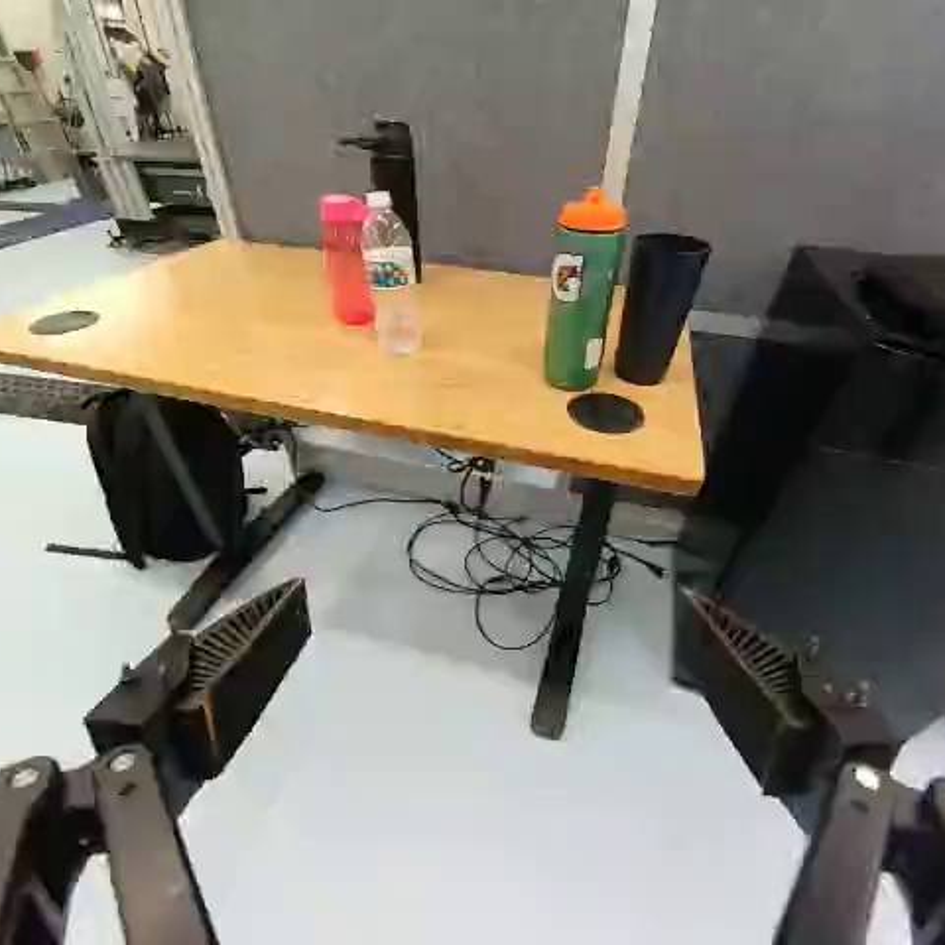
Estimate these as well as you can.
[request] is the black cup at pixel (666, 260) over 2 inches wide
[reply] Yes
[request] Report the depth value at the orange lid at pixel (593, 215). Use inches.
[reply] 18.7 inches
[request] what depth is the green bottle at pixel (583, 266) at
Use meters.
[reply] 0.499 meters
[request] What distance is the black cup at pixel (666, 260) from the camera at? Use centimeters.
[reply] 49.8 centimeters
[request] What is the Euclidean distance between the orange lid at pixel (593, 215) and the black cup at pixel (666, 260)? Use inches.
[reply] 3.6 inches
